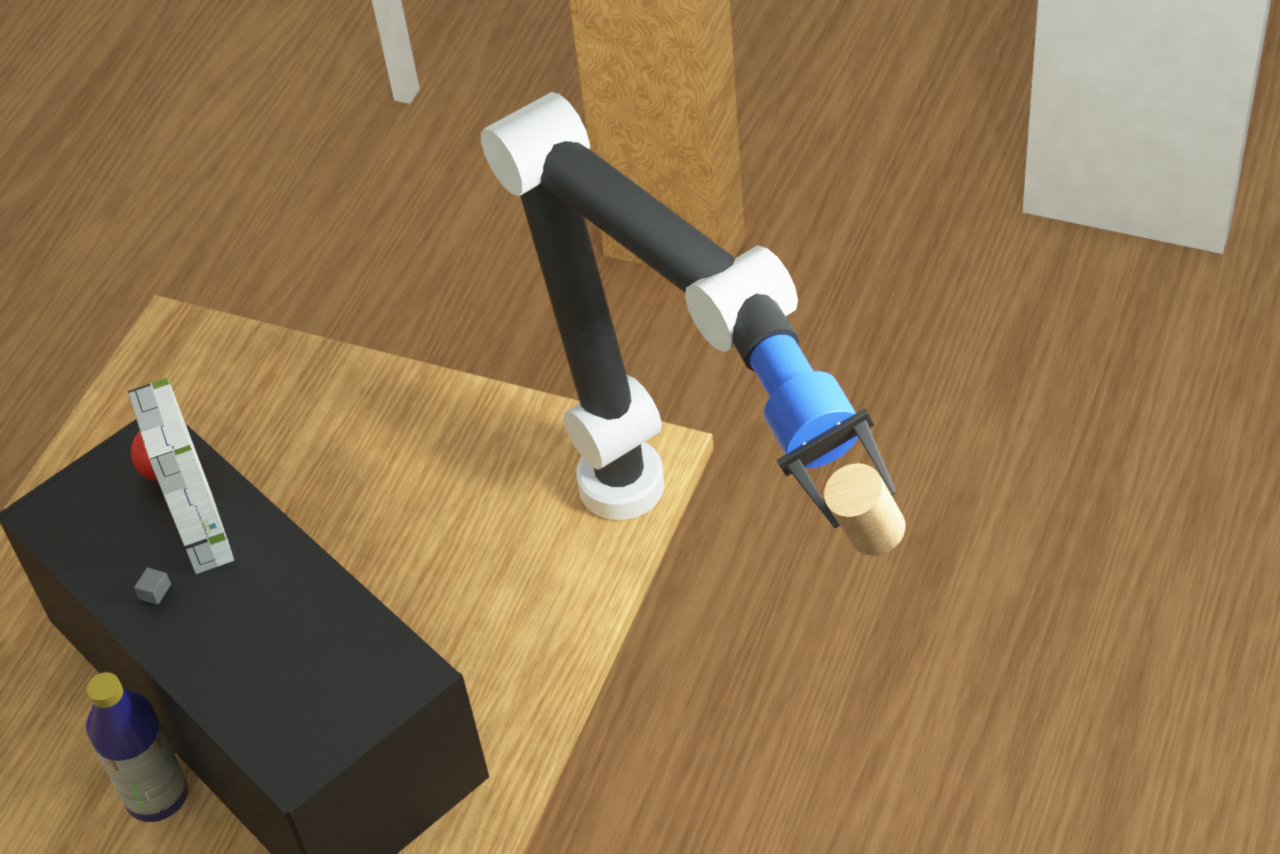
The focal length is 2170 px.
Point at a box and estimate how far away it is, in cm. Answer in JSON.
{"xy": [180, 475], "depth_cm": 197.1}
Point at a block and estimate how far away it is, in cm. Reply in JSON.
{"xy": [152, 586], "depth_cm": 204.7}
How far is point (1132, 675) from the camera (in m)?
2.937
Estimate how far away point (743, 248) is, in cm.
351.5
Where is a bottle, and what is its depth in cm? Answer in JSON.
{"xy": [134, 750], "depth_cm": 201.9}
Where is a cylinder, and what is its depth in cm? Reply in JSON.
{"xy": [864, 509], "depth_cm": 177.7}
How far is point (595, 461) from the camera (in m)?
2.234
